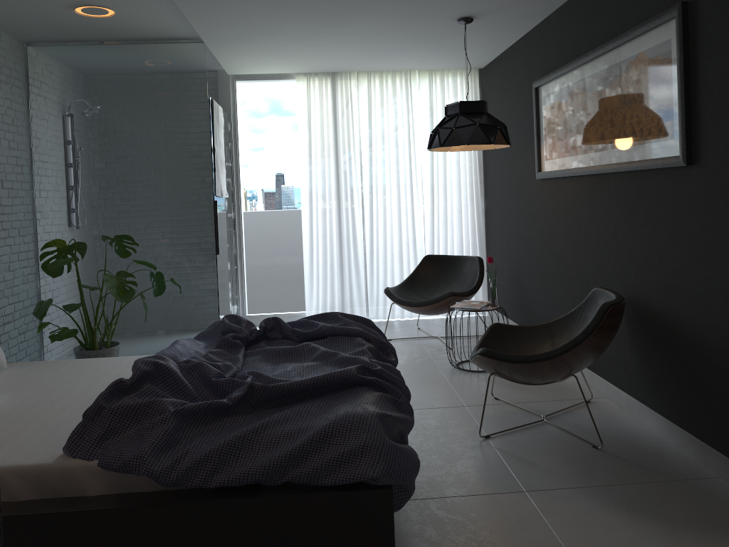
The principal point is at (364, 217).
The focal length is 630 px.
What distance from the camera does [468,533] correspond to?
2311mm

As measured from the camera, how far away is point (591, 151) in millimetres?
3813

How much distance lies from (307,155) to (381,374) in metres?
3.95

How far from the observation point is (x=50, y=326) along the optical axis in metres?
4.99

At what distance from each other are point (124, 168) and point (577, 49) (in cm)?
348

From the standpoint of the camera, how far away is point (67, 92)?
4951 millimetres

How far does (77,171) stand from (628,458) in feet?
14.2

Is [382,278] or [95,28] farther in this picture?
[382,278]

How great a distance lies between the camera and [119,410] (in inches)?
83.0

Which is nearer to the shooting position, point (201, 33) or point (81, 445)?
point (81, 445)

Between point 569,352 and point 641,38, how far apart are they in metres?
1.61

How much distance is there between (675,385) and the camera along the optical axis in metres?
3.02

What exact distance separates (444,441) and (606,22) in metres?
2.47

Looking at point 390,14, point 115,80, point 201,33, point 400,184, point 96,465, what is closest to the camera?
point 96,465

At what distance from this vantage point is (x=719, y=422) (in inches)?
106

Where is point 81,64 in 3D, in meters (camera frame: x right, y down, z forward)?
(-2.23, -1.20, 4.95)

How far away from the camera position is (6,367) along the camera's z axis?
3240 mm

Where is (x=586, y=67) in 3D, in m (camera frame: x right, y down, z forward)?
(1.35, -0.91, 3.83)

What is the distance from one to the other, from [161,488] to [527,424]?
202cm

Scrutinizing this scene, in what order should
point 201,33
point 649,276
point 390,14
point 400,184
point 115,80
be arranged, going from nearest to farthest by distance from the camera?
point 649,276, point 390,14, point 201,33, point 115,80, point 400,184

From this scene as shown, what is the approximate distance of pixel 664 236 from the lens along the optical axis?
306cm

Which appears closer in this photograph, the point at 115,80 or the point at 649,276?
the point at 649,276

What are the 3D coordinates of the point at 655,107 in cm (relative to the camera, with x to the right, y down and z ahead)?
(142, -54, 308)
